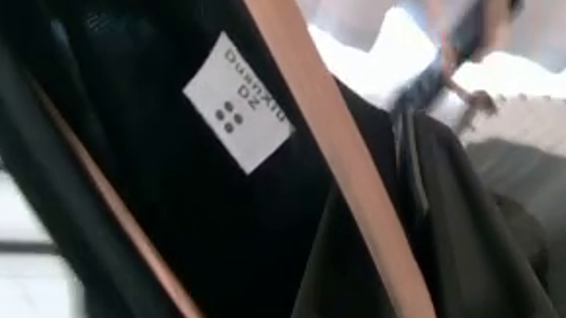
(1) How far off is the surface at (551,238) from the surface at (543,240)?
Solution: The 3D distance between the surface at (543,240) and the surface at (551,238) comes to 0.8 inches.
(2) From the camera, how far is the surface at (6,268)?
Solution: The surface at (6,268) has a depth from the camera of 42.8 inches.
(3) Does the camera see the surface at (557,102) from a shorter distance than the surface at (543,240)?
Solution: yes
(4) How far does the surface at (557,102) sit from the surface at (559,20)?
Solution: Taking depth into account, the surface at (559,20) and the surface at (557,102) are 16.5 inches apart.
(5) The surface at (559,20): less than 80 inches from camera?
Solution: yes
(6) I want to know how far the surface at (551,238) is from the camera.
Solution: The distance from the camera to the surface at (551,238) comes out to 42.5 inches.
